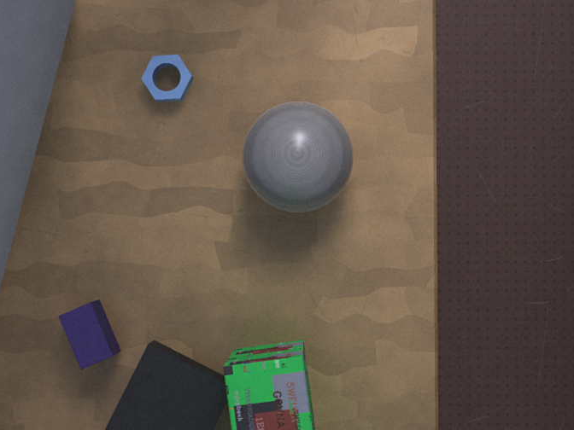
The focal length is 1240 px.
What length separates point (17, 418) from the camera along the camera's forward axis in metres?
0.732

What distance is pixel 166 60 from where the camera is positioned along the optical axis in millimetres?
720

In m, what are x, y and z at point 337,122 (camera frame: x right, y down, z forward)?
(0.028, -0.052, 0.688)

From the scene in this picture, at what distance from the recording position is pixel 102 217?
2.404ft

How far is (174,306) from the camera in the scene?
28.79 inches

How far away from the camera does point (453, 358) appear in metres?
1.360

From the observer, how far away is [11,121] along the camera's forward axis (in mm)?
662

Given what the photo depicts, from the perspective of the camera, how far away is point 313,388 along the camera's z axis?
2.392ft

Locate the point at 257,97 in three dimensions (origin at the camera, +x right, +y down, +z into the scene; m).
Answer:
(-0.017, -0.070, 0.732)

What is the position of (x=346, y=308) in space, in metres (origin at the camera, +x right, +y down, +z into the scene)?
(0.035, 0.055, 0.729)

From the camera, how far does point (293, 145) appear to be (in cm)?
66.9

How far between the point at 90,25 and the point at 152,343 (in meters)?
0.193

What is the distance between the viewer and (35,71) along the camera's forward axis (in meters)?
0.685
